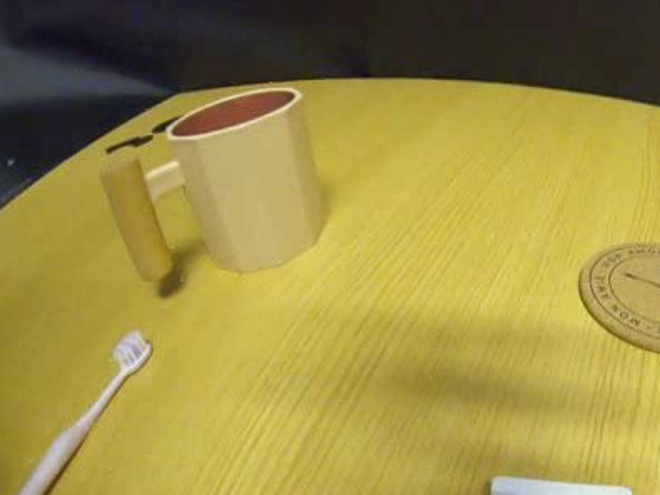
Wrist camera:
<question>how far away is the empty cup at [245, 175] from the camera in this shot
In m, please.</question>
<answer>I'd estimate 0.283 m.</answer>
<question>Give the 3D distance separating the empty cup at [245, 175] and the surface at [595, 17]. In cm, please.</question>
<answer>Around 38.4 cm.</answer>
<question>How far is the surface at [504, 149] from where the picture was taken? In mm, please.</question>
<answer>I'd say 413 mm.</answer>
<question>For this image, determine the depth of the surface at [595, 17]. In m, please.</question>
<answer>0.441 m or so.</answer>
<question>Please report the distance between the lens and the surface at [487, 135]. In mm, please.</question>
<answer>The camera is 438 mm from the surface at [487, 135].</answer>
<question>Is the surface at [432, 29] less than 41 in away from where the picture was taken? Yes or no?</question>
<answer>yes</answer>
